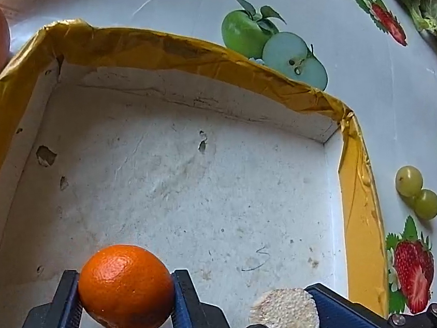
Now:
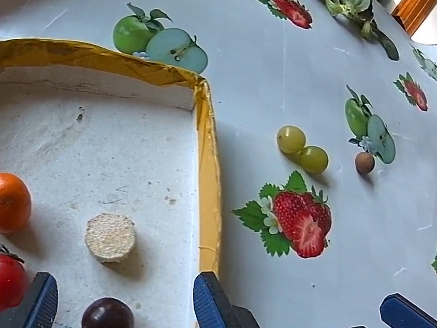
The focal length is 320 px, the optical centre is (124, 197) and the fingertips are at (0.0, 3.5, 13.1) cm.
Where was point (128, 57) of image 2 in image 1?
[269, 72]
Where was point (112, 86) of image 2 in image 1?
[240, 105]
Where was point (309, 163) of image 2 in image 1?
[423, 208]
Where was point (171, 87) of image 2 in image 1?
[311, 114]
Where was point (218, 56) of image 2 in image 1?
[337, 73]
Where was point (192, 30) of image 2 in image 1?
[307, 37]
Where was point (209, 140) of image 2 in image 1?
[367, 195]
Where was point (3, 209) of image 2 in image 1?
[135, 303]
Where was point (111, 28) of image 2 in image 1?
[218, 23]
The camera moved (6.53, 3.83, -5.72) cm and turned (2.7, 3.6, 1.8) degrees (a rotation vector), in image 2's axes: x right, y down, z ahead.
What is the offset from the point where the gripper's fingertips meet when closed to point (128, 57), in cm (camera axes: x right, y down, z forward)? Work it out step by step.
In image 1: (269, 72)
Lens distortion: too large to triangulate
Depth by eye ≈ 21.9 cm
Right of the camera ≈ 0.3 cm
Down from the camera ≈ -10.2 cm
From the fingertips = (right, down, depth) - fingertips = (0.3, -10.2, 21.9) - (0.0, 3.5, 13.1) = (0.3, -13.7, 8.8) cm
Between the fingers? no
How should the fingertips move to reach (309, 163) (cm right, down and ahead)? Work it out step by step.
In image 1: (423, 208)
Lens distortion: too large to triangulate
Depth by eye ≈ 23.5 cm
Right of the camera ≈ 15.5 cm
Down from the camera ≈ -2.9 cm
From the fingertips = (right, down, depth) - fingertips = (15.5, -2.9, 23.5) - (0.0, 3.5, 13.1) = (15.5, -6.4, 10.4) cm
Between the fingers? no
